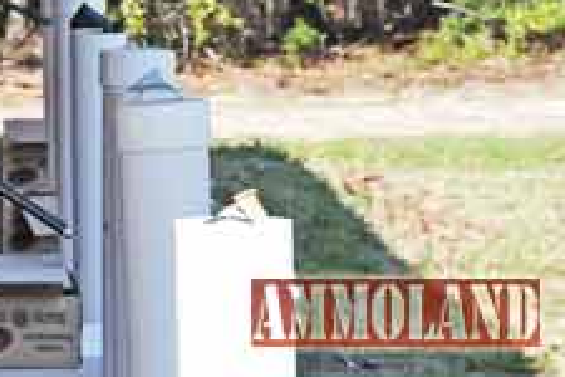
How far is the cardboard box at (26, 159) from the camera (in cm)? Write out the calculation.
Endpoints: (31, 117), (31, 192)
Physical size ≈ 24.1 cm
Size in pixels = 192 - 117 = 75 px
Focal length ≈ 4550 px
Depth = focal length * physical size / size in pixels = 4550 * 24.1 / 75 = 1462.1 cm
